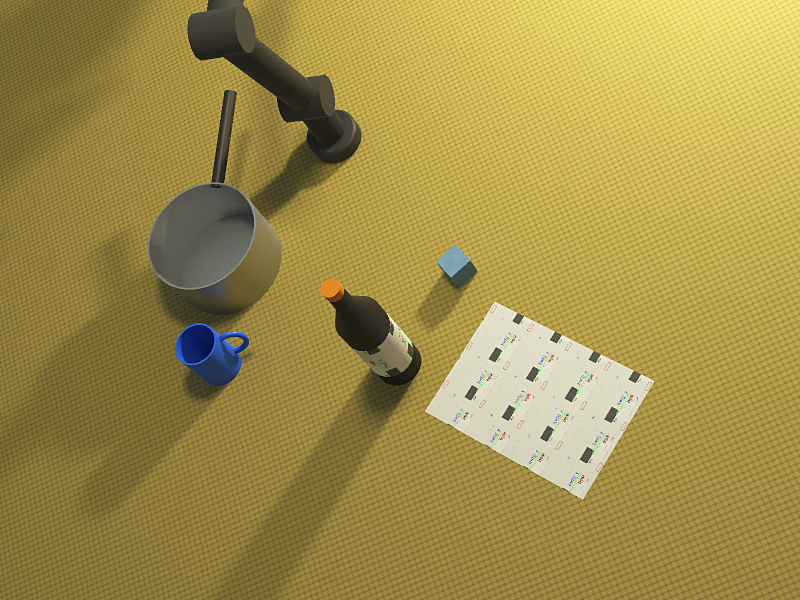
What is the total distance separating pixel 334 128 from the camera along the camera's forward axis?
246.4 centimetres

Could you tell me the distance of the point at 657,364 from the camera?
216.9cm

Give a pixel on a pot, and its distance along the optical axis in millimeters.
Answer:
(215, 239), 2532 millimeters

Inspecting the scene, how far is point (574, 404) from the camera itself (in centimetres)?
218.7

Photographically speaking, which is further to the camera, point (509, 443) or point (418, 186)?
point (418, 186)

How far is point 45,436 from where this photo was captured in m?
2.488

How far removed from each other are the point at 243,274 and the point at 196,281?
16.1 centimetres

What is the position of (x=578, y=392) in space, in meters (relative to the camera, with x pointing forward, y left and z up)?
(2.193, -0.273, -0.141)

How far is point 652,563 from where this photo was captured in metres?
2.050

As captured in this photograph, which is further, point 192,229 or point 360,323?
point 192,229

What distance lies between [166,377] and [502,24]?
84.8 cm

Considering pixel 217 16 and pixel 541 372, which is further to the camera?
pixel 541 372

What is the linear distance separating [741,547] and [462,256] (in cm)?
63.5

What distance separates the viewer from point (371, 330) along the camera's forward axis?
2.132 m

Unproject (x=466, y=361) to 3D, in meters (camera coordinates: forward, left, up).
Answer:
(2.277, -0.105, -0.098)

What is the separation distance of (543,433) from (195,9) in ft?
3.754

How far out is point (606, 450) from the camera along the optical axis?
7.024ft

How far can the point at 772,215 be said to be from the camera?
2.205 meters
